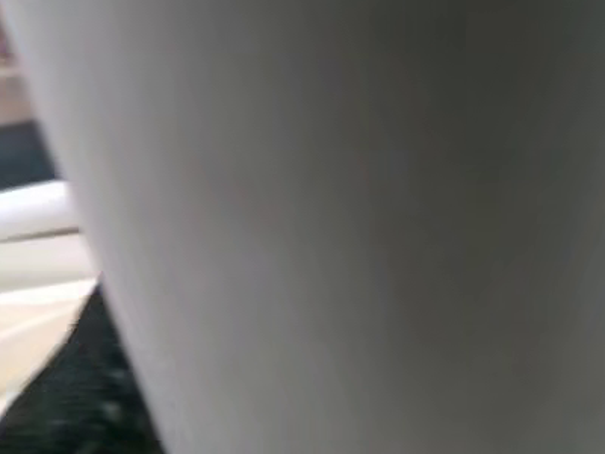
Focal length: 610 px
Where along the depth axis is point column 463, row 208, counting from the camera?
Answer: 2.0 in
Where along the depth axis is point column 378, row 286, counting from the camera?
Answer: 2.1 in
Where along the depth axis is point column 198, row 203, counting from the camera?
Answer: 2.1 in
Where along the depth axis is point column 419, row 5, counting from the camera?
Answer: 1.8 in
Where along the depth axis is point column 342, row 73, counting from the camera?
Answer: 1.8 in
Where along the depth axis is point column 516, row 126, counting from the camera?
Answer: 1.9 in
